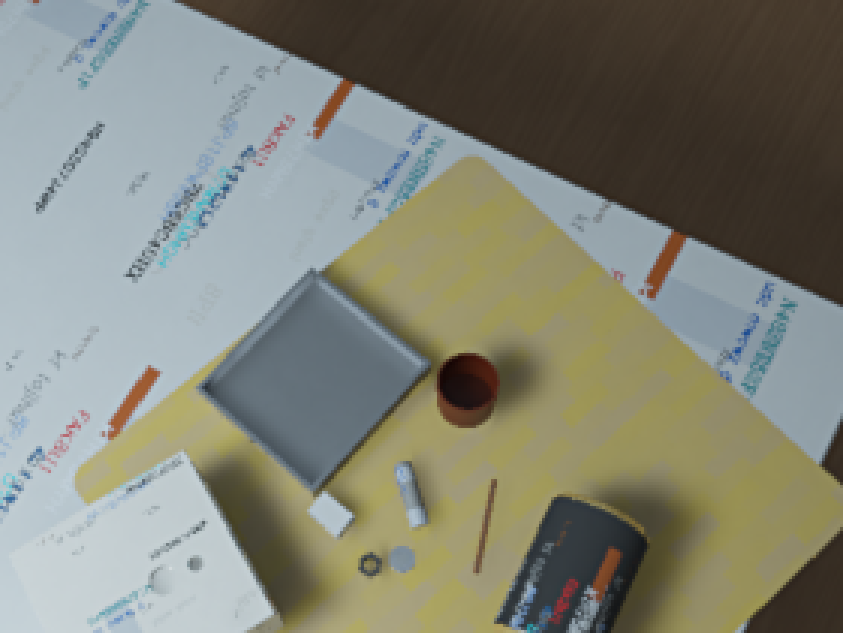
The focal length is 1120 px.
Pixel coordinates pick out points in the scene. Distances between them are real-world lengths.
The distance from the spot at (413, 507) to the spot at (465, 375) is 11.8 centimeters.
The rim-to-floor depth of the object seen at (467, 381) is 4.4 centimeters.
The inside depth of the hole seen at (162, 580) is 0.7 centimeters.
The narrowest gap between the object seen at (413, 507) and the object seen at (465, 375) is 4.4 centimeters.
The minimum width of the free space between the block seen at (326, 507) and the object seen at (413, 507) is 4.0 centimeters.
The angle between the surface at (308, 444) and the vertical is 90°.
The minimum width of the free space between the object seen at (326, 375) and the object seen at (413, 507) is 3.1 centimeters.
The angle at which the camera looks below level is 68°.
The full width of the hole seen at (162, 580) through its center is 2.1 centimeters.
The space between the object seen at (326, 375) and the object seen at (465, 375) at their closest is 1.3 centimeters.
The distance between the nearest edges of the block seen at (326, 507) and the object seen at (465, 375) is 10.6 centimeters.
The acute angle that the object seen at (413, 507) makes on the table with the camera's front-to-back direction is 15°.
